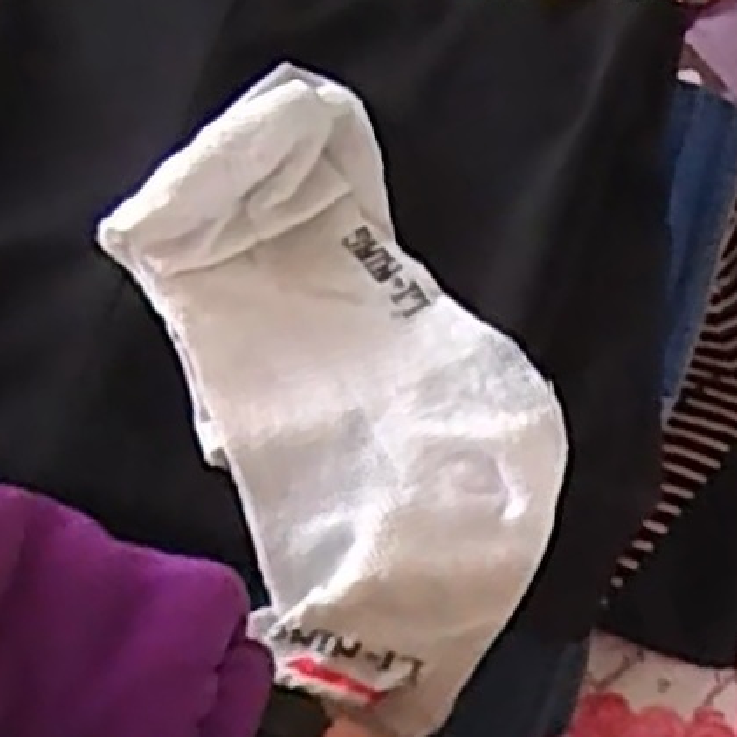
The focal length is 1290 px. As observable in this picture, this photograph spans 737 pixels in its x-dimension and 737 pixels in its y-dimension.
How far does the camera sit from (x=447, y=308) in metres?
0.482

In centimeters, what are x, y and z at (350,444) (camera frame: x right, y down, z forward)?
(-0.6, 2.6, 46.5)

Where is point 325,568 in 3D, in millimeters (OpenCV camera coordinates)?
(-13, 67, 456)

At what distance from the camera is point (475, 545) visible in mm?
450

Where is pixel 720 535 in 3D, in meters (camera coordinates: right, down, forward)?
(0.139, 0.066, 0.508)

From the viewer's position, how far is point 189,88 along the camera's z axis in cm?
52.5

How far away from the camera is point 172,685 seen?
36.1cm

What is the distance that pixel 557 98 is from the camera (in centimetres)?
50.5

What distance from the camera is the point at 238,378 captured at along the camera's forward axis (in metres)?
0.475

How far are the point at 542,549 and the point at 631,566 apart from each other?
0.090m

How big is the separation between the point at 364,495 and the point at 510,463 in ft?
0.172

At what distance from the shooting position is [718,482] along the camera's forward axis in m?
0.522

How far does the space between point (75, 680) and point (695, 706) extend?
0.859ft

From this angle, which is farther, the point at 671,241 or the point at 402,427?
the point at 671,241

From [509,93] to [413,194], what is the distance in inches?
2.27

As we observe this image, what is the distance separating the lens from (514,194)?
491mm

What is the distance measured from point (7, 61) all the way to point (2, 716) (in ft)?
0.992

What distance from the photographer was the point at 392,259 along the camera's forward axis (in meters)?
0.491

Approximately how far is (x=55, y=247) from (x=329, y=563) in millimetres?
167
